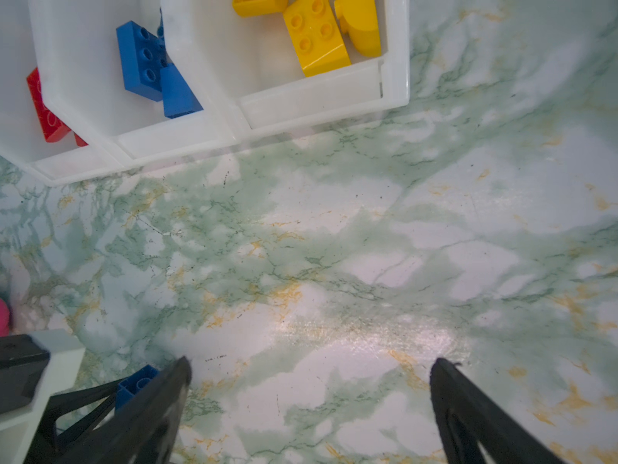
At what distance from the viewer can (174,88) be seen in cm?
22.1

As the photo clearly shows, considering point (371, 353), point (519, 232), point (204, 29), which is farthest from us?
point (371, 353)

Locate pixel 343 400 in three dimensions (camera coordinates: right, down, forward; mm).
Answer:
(29, 130, 218)

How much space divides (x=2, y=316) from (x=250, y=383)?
39.8 centimetres

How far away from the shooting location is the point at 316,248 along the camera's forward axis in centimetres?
21.2

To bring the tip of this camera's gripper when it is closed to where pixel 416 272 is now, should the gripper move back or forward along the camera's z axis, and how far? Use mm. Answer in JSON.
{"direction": "forward", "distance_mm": 93}

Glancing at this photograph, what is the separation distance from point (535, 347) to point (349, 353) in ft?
0.400

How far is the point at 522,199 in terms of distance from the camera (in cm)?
16.4

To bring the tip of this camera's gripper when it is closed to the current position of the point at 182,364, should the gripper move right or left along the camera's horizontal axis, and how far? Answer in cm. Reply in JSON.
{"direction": "left", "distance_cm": 4.2}

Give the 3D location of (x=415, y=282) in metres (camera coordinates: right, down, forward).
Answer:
(0.077, 0.034, 0.190)

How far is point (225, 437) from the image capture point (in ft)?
0.868

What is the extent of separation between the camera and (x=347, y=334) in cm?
21.1

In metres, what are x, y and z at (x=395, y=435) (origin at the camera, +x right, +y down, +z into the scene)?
(0.067, 0.148, 0.206)

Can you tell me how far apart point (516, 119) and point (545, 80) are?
0.079 feet

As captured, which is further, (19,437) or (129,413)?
(19,437)

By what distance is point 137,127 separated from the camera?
23.3cm

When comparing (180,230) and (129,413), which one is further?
(180,230)

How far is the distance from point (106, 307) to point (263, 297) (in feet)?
0.712

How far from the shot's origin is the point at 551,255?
162mm

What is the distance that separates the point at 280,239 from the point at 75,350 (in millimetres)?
152

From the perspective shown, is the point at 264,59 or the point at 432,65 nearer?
the point at 432,65

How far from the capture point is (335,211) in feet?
0.670

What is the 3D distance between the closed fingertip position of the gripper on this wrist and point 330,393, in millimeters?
149

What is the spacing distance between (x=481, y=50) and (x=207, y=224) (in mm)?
243

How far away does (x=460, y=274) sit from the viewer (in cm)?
18.0

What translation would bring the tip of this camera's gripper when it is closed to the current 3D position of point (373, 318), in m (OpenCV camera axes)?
(0.052, 0.014, 0.107)

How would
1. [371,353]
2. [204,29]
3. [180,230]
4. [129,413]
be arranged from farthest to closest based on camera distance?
[180,230] → [371,353] → [204,29] → [129,413]
